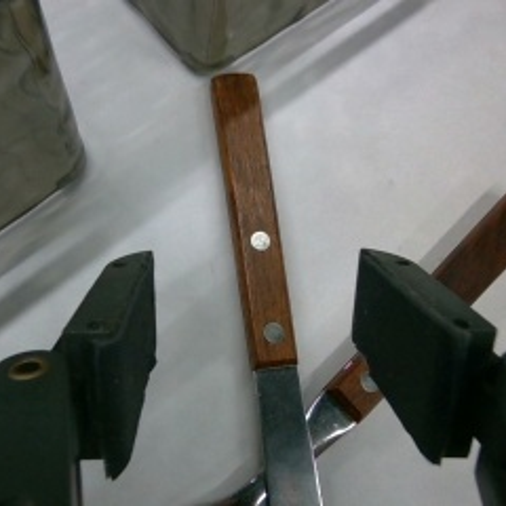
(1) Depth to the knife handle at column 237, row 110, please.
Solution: 15.0 centimeters
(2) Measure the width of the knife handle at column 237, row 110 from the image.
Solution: 1.4 centimeters
